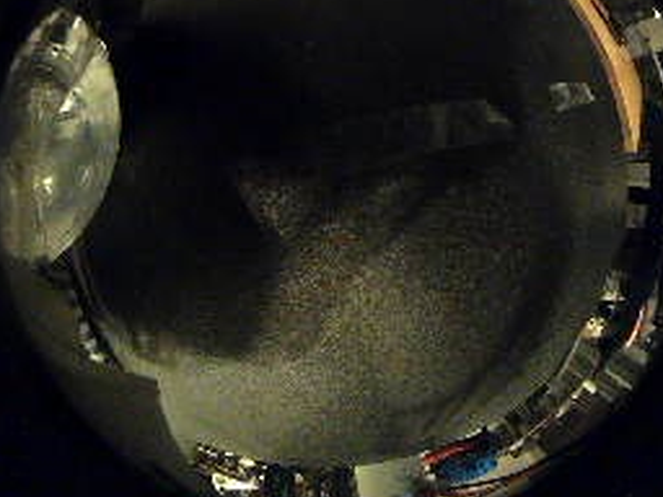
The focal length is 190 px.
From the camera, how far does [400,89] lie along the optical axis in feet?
0.10

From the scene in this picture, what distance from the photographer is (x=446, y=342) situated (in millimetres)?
52

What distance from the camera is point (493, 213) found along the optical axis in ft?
0.13

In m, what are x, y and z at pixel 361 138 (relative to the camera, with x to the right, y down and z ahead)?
(0.006, -0.022, 0.034)

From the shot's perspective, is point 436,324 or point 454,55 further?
point 436,324

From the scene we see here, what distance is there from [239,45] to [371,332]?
8.0cm

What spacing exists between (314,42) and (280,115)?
0.064ft

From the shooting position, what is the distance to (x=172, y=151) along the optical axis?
1.39 inches

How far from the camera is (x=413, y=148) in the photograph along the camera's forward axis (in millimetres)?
35

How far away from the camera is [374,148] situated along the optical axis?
35 mm

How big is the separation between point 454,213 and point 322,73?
0.143 feet

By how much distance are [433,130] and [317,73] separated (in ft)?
0.09

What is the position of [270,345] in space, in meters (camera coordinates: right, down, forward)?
(-0.016, 0.027, 0.053)

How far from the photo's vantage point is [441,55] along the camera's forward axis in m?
0.03

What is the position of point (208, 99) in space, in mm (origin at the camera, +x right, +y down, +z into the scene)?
(-31, -32, 32)

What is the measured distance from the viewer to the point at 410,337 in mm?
51

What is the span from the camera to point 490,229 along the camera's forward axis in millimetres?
40

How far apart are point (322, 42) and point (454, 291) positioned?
69 mm

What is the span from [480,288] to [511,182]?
29 millimetres

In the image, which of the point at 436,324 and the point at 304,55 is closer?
the point at 304,55
